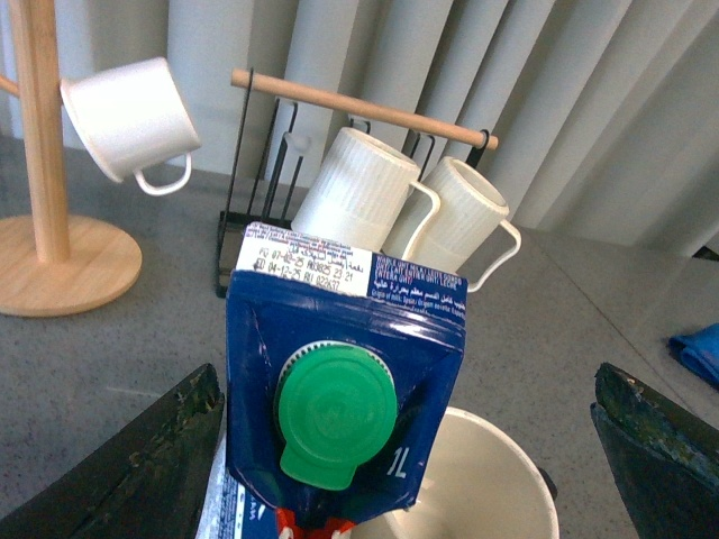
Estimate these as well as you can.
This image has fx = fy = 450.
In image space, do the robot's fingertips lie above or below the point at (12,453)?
above
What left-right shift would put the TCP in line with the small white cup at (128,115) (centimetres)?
16 centimetres to the left
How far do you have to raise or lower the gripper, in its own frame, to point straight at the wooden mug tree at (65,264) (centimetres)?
10 centimetres down
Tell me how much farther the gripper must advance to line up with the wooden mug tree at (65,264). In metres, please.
0.23 metres
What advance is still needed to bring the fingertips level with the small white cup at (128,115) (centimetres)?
22 centimetres
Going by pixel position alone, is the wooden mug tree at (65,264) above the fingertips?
yes
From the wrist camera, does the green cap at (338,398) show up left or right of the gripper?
left
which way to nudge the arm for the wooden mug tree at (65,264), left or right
left
